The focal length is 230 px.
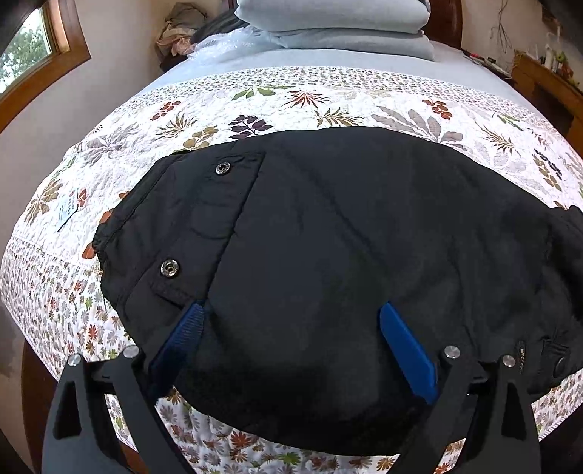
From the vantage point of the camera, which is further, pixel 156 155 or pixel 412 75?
pixel 412 75

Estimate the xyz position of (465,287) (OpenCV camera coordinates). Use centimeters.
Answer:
(10.3, 2.9, 10.8)

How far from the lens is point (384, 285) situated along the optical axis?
0.115 metres

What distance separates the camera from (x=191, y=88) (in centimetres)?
49.1

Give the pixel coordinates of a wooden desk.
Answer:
(555, 88)

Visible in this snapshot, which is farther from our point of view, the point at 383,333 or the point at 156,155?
the point at 156,155

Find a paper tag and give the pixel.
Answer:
(67, 209)

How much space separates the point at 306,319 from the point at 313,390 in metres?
0.039

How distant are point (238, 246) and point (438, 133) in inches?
13.85

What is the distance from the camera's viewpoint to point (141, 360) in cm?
6.1

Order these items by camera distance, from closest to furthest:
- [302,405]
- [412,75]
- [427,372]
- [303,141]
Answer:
1. [427,372]
2. [302,405]
3. [303,141]
4. [412,75]

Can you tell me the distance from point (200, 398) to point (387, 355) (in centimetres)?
10.5

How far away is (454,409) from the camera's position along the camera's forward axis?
0.040m

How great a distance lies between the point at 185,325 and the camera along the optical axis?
0.092 meters

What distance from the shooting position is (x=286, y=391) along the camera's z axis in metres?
0.102

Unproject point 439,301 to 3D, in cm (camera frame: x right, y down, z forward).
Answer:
(8.3, 3.6, 10.8)

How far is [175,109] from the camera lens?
1.350 ft

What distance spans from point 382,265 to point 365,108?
34.1 cm

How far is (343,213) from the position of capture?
139mm
